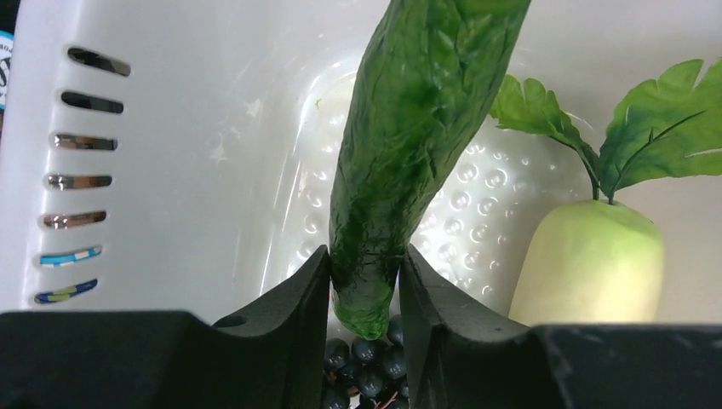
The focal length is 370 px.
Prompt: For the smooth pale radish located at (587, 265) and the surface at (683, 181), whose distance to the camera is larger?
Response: The surface at (683, 181), by depth.

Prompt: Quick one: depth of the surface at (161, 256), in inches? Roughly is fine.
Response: It's about 6 in away.

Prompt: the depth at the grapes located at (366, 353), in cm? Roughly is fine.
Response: The depth is 22 cm.

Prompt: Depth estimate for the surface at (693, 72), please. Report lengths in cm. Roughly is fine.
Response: Its depth is about 15 cm.

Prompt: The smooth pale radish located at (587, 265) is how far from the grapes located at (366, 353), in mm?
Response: It comes to 130 mm.

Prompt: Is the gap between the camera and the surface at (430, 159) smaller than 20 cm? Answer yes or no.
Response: yes

